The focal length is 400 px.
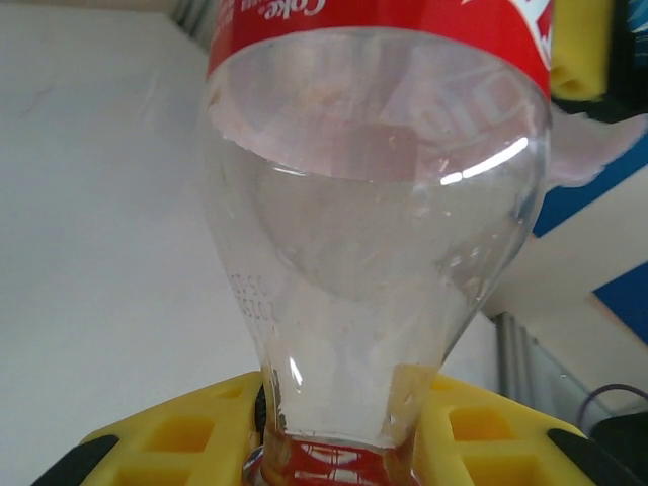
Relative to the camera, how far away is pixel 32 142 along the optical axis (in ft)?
1.038

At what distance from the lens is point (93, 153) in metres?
0.348

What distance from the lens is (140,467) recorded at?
5.4 cm

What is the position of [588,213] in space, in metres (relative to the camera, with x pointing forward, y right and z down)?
(0.582, 0.390, -0.043)

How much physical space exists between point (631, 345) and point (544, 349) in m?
0.129

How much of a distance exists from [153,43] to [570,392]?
826 millimetres

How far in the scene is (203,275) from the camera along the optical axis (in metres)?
0.340

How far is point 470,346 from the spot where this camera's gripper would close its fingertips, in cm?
50.1

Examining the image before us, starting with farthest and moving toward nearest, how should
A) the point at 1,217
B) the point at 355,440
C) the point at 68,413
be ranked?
1. the point at 1,217
2. the point at 68,413
3. the point at 355,440

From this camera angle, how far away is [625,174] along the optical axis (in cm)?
54.4

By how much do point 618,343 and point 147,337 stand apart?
726 mm

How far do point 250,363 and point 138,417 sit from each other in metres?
0.260

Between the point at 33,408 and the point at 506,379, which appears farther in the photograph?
the point at 506,379

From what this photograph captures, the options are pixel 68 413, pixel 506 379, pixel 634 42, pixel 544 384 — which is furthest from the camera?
pixel 544 384

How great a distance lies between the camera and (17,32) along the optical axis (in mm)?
379

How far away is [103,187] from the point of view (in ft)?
1.089

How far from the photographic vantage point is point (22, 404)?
213 mm

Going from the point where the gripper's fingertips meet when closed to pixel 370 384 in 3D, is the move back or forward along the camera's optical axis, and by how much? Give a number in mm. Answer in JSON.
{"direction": "back", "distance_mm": 24}

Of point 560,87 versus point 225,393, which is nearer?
point 225,393

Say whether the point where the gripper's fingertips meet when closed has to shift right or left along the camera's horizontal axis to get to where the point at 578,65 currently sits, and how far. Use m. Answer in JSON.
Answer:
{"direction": "right", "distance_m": 0.119}

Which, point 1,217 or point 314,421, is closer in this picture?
point 314,421

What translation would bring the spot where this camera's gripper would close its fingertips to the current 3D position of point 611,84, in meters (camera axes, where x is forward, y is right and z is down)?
(0.100, 0.139, -0.112)

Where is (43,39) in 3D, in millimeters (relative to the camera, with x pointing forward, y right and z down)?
(394, -282, -202)

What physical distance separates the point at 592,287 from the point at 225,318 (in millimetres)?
591

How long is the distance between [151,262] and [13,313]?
0.097 meters

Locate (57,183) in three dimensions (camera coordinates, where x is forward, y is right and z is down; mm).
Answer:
(308, -209, -46)

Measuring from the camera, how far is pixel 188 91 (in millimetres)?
502
